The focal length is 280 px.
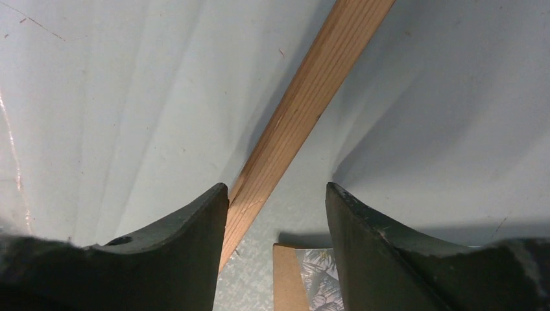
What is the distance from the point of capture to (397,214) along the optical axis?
0.476 feet

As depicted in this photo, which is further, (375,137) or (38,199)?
(38,199)

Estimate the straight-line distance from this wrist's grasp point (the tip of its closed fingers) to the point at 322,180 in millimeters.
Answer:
25

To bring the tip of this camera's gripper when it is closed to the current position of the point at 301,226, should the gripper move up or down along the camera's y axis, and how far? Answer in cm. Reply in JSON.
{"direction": "down", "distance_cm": 2.4}

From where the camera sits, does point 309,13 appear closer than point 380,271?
No

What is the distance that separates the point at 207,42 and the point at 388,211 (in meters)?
0.128

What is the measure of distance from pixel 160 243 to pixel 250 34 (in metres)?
0.104

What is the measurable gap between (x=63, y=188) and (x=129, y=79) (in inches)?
4.49

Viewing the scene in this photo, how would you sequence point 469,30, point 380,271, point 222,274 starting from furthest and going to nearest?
point 222,274 > point 469,30 > point 380,271

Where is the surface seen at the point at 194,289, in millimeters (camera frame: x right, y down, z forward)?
(-25, 40, 83)

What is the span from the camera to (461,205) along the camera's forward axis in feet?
0.441

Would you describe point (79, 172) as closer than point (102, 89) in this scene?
No

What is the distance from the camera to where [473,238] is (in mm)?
137

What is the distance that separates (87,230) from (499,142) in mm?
275

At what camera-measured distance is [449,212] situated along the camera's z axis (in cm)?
13.7

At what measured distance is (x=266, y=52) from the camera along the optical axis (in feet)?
0.442

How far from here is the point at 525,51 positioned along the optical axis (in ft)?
0.355

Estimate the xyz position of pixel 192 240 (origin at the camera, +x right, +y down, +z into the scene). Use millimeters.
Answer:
(-25, 25, 83)

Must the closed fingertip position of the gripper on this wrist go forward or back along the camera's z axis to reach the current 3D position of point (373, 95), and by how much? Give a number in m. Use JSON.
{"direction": "back", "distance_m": 0.021}

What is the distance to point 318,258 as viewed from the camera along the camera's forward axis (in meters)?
0.163

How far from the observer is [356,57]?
0.110 m

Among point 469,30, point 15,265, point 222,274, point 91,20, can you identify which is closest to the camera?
point 15,265

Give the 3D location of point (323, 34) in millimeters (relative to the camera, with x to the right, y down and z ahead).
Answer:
(19, -49, 112)

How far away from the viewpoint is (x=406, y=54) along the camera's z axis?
11.9cm

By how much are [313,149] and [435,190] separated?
63 mm

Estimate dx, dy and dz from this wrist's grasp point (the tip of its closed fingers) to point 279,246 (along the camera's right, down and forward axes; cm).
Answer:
(0.2, 3.8, 2.0)

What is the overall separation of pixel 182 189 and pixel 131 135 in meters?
0.046
